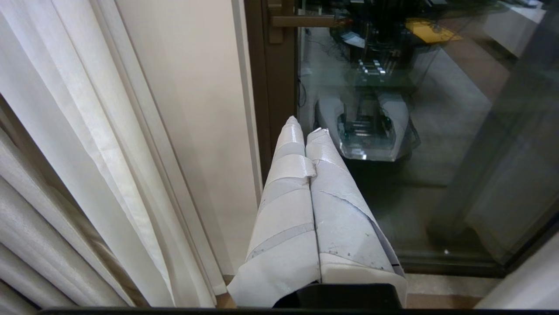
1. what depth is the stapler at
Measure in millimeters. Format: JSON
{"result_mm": null}
2. Could you estimate how far the spot at (137, 236) is from the camera (millimeters)? Format: JSON
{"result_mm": 647}
3. At which pixel can you see the brown handle, and how far away, in millimeters? Format: JSON
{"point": [301, 21], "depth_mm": 535}
